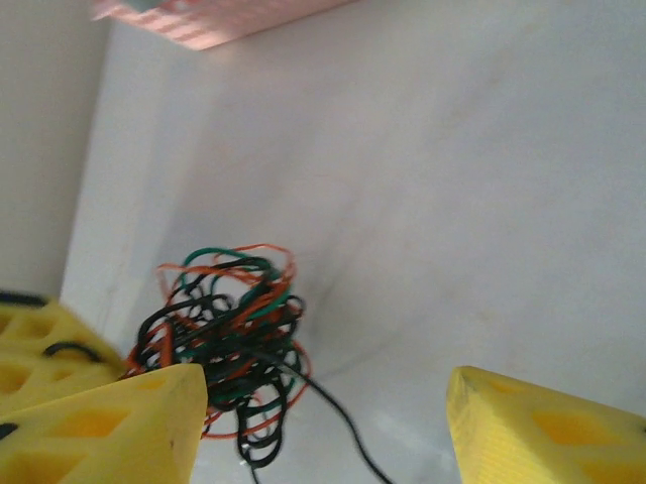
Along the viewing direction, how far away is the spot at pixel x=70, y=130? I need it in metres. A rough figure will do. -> It's 0.61 m away.
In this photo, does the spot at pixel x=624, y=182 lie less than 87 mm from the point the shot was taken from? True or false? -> false
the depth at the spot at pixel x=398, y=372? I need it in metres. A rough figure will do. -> 0.18 m.
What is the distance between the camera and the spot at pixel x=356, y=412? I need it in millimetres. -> Its depth is about 191 mm.
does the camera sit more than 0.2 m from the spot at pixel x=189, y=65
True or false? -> true
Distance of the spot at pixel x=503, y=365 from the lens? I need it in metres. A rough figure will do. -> The camera is 0.15 m from the spot at pixel x=503, y=365.
